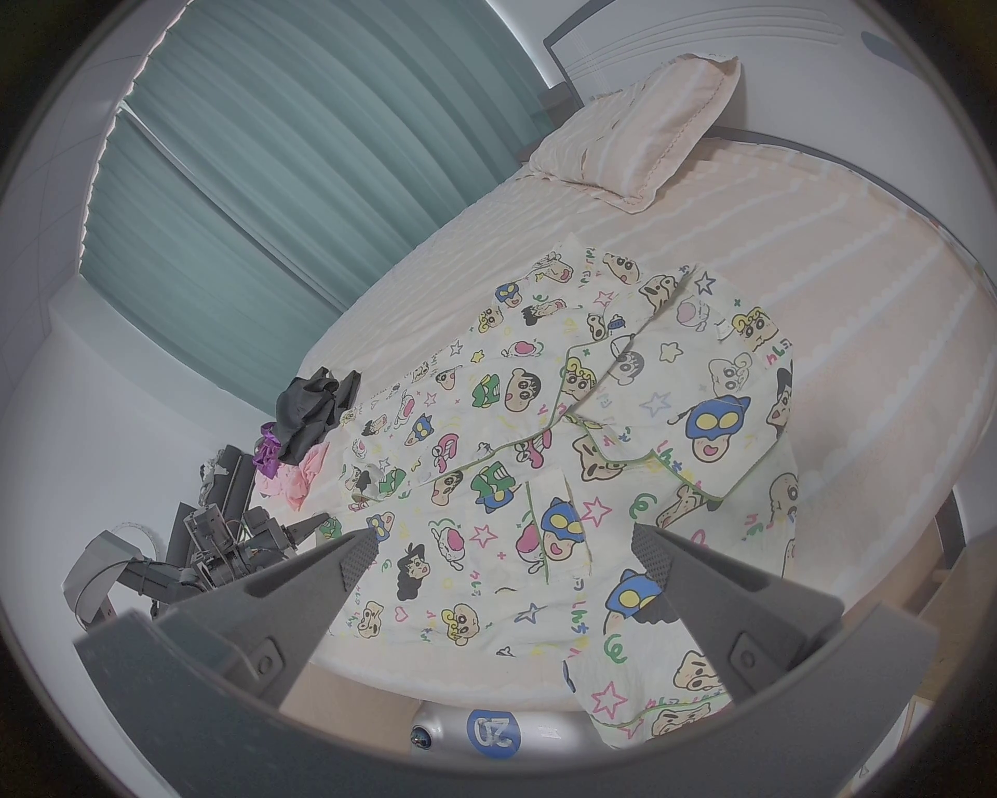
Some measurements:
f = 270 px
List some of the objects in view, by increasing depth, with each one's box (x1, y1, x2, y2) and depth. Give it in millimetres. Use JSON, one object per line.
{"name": "white cartoon print shirt", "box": [324, 237, 798, 746], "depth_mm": 257}
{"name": "pink cloth", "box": [257, 442, 329, 512], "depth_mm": 507}
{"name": "black cloth", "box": [273, 367, 360, 465], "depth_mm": 605}
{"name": "purple cloth", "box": [253, 422, 281, 479], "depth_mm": 620}

